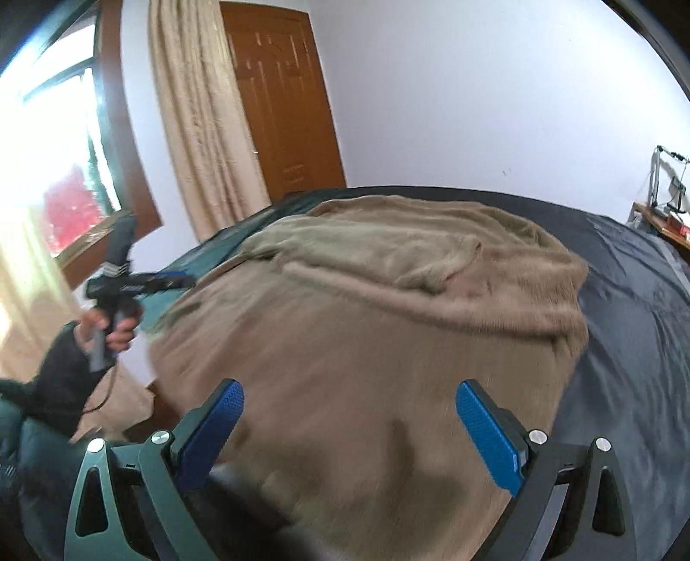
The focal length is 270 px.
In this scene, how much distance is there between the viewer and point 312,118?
1517mm

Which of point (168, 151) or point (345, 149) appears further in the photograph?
point (345, 149)

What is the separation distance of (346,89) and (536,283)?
191.5 centimetres

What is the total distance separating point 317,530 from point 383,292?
8.71 inches

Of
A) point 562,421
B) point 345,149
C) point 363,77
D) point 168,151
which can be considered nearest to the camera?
point 562,421

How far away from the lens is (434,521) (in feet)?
0.344

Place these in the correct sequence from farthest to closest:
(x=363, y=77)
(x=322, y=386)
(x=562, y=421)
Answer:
(x=363, y=77), (x=322, y=386), (x=562, y=421)

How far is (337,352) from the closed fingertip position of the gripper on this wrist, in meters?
0.099

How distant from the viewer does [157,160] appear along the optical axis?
82.1 cm

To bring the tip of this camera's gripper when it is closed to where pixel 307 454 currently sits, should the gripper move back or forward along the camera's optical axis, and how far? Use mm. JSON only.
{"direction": "forward", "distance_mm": 28}

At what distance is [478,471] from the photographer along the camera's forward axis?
4.85 inches

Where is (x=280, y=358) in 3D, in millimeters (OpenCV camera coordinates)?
(-64, 52, 232)

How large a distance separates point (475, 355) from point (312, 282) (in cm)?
20.7

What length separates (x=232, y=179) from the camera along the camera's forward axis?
1042mm

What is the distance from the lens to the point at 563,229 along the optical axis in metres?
0.327

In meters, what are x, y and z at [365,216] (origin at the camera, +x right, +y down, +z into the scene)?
(0.026, -0.152, 0.469)

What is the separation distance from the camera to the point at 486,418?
0.077m

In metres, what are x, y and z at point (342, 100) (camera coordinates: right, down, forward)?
(-0.062, -1.428, 1.515)

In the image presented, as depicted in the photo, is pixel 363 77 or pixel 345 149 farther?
pixel 345 149

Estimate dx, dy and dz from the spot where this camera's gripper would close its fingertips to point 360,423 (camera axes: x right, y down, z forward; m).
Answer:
(0.005, 0.047, 0.041)

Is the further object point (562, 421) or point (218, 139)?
point (218, 139)

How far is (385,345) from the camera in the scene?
0.734 ft

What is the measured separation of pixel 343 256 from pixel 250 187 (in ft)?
3.323

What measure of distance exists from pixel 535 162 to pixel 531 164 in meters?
0.030

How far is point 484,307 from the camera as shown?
22.0cm

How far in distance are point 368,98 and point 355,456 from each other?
1934 mm

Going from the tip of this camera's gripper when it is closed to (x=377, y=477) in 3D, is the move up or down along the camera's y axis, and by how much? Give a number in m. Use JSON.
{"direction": "down", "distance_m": 0.070}
